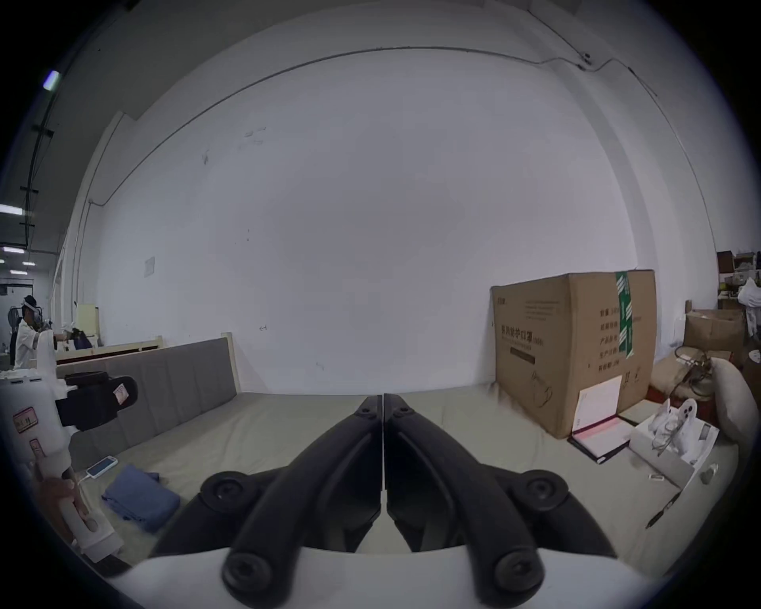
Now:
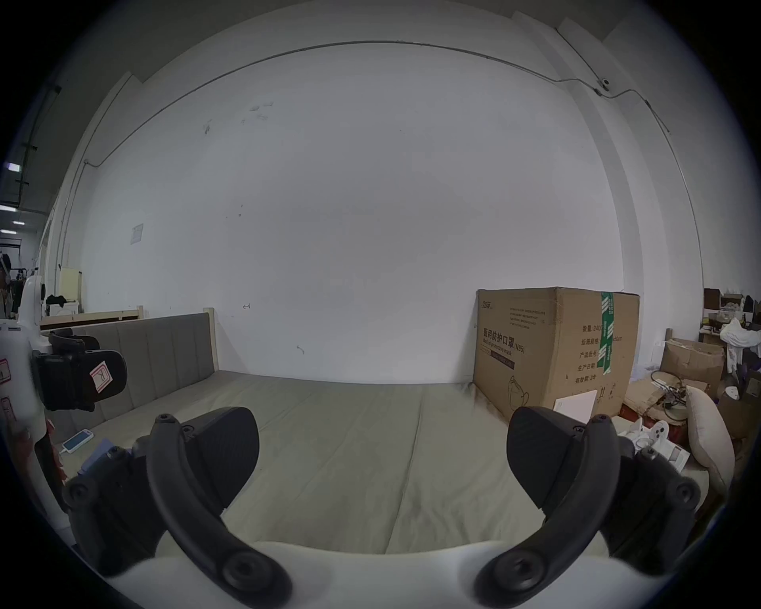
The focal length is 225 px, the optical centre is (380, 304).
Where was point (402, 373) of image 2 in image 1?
[423, 380]
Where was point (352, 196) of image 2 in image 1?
[354, 208]
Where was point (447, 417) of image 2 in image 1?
[471, 420]
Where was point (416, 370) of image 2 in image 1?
[437, 375]
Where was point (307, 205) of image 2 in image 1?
[311, 223]
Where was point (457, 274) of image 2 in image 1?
[469, 274]
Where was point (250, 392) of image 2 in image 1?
[273, 412]
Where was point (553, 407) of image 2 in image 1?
[578, 399]
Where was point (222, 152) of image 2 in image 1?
[223, 181]
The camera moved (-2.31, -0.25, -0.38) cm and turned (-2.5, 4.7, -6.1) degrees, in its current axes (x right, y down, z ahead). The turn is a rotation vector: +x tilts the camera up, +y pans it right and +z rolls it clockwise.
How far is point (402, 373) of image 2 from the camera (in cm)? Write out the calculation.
In image 1: (423, 380)
Lens distortion: small
With the camera's turn undone = (423, 380) rotated by (2.5, -4.7, 6.1) degrees = (396, 372)
Parallax in x = 396 − 402 = -6 px, too small to triangulate
Depth ≈ 113.9 cm
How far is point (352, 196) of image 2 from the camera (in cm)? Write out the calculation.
In image 1: (354, 208)
Lens distortion: too large to triangulate
Depth ≈ 110.6 cm
